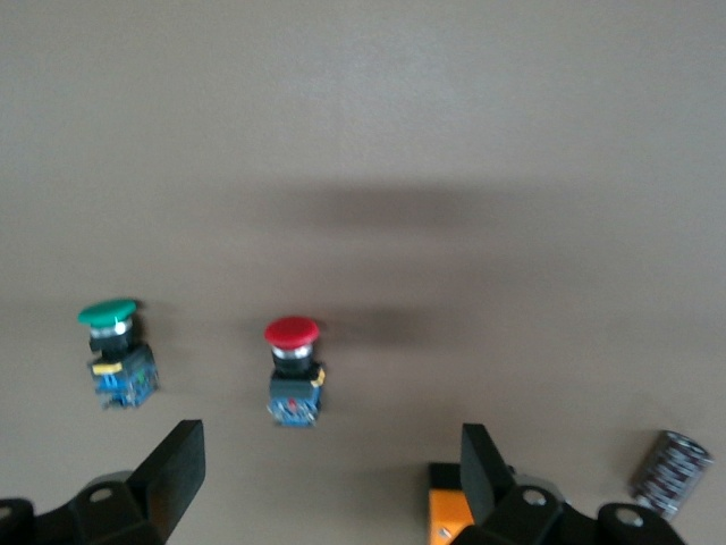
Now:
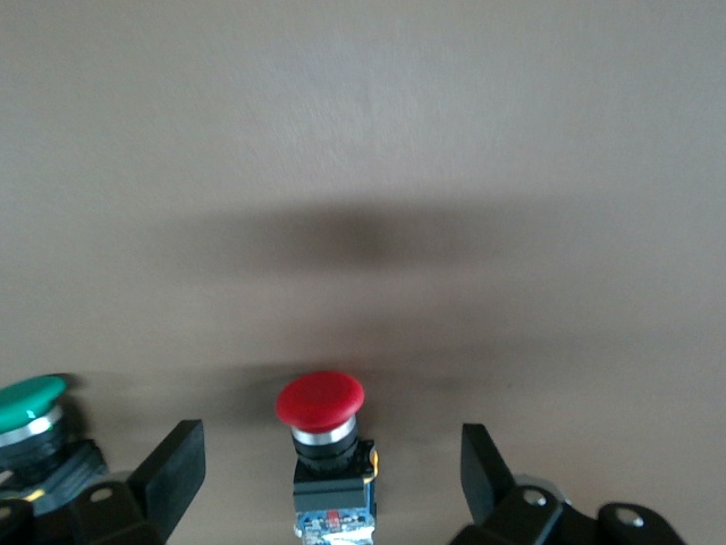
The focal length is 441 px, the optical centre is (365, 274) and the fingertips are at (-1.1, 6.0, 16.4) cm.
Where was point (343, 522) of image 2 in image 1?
[297, 408]
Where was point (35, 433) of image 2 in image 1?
[118, 333]
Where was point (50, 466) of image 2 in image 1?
[124, 353]
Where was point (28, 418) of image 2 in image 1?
[114, 321]
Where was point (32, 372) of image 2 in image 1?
[114, 295]
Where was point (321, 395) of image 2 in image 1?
[292, 330]
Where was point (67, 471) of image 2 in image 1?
[132, 359]
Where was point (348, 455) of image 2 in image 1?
[305, 368]
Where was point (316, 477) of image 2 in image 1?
[283, 378]
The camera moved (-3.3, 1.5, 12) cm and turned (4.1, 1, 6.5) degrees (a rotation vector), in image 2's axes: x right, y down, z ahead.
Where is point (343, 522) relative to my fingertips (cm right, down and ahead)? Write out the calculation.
Match in image 1: (297, 408)
Lens distortion: small
Without the rotation = (297, 408) rotated by (-4.1, -1, -6.5) degrees = (305, 451)
Disparity in y = 451 − 522 = -71 px
Pixels from centre = 451 − 274 = 177 px
Depth = (focal length × move down − pixels from centre × move ahead) / disparity = (441 × 1.5 − 177 × 12) / (-71) = (661.5 − 2124) / (-71) = -1462.5 / (-71) = 20.6 cm
Right of the camera = (x − centre x) × depth / focal length = (343 − 365) × 20.6 / 441 = -1.0 cm
Down from the camera = (y − centre y) × depth / focal length = (522 − 274) × 20.6 / 441 = 11.6 cm
From the fingertips = (right, down, depth) − fingertips = (-1.0, 11.6, 20.6) − (-1.1, 6.0, 16.4) = (0.1, 5.6, 4.2) cm
Between the fingers? no
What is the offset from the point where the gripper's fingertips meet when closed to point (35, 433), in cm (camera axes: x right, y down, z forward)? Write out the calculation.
Match in image 1: (118, 333)
Lens distortion: small
Without the rotation = (118, 333) rotated by (-4.1, -1, -6.5) degrees = (114, 395)
Disparity in x = 114 − 35 = 79 px
Pixels from centre = 114 − 365 = -251 px
Depth = (focal length × move right − pixels from centre × move ahead) / disparity = (441 × (-3.3) − (-251) × 12) / 79 = (-1455.3 − (-3012)) / 79 = 1556.7 / 79 = 19.7 cm
Right of the camera ≈ -15.0 cm
Down from the camera ≈ 7.2 cm
From the fingertips = (right, down, depth) − fingertips = (-15.0, 7.2, 19.7) − (-1.1, 6.0, 16.4) = (-13.9, 1.2, 3.3) cm
Between the fingers? no
